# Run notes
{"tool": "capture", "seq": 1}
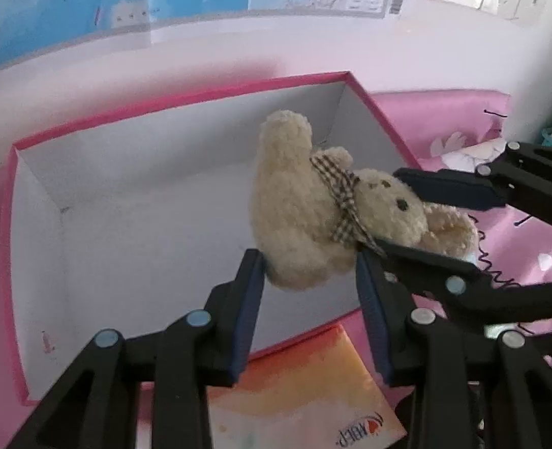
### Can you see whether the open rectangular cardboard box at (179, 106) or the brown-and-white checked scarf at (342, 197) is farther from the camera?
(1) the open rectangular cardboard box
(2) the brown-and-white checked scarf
1

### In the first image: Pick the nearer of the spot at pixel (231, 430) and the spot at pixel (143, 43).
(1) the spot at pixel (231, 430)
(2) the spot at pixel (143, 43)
1

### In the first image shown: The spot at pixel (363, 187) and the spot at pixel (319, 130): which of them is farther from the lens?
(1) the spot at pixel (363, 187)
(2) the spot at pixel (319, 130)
2

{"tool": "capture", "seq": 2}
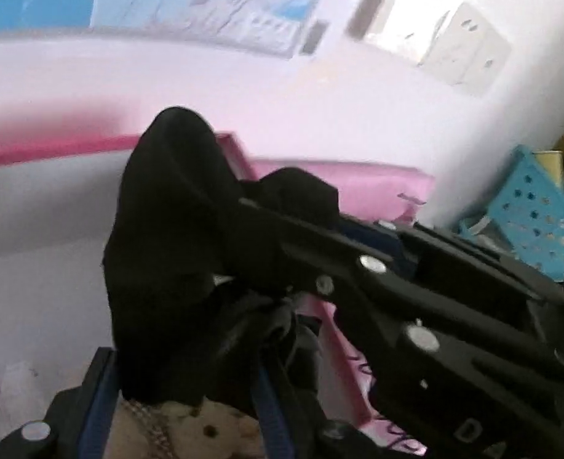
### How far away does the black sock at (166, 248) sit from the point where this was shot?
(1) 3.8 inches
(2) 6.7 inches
1

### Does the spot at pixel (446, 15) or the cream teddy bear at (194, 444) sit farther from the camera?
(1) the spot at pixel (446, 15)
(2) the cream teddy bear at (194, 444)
1

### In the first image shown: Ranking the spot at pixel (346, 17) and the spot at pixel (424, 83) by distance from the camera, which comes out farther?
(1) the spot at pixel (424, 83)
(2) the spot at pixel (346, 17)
1

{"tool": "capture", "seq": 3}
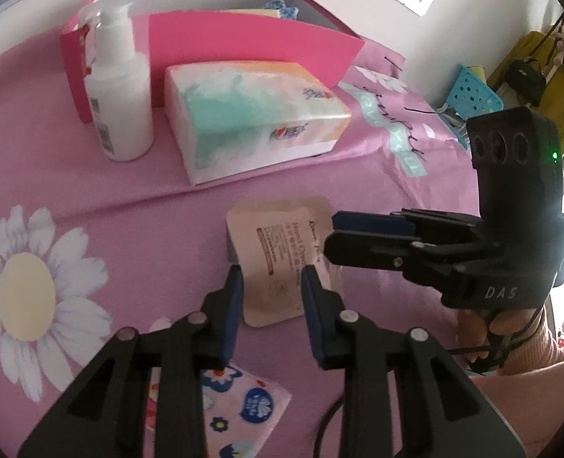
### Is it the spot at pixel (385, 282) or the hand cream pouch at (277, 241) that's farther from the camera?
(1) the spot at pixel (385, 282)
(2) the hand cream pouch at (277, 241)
1

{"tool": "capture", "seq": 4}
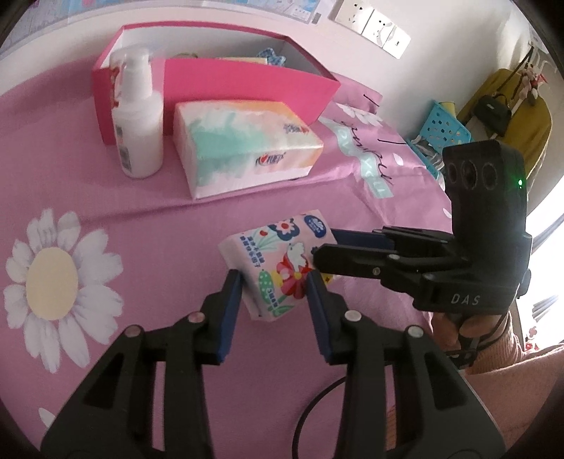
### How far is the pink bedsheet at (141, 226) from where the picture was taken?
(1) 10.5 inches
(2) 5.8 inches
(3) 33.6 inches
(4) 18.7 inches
2

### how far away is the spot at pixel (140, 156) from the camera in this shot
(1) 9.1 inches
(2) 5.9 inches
2

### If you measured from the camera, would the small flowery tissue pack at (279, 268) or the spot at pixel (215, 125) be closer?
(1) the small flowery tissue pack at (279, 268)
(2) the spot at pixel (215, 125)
1

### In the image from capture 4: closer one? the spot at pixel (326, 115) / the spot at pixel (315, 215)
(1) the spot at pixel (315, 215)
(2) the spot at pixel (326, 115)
1

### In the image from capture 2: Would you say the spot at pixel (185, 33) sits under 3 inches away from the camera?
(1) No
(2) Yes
1

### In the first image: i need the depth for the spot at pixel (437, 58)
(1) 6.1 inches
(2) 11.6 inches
2

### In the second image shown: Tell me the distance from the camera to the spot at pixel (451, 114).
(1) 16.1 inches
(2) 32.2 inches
1

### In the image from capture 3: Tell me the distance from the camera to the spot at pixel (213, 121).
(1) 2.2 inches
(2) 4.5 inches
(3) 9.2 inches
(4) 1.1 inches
2

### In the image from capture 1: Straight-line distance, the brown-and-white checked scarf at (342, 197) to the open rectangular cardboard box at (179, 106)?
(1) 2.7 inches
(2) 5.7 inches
2

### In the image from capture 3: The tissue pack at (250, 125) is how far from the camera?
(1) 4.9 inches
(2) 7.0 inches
1

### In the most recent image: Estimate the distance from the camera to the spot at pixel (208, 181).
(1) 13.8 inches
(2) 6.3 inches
2

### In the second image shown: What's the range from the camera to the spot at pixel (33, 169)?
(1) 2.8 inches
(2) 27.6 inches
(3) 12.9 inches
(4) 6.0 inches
4

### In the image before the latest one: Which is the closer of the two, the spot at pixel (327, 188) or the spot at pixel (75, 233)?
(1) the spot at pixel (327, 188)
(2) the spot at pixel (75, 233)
2

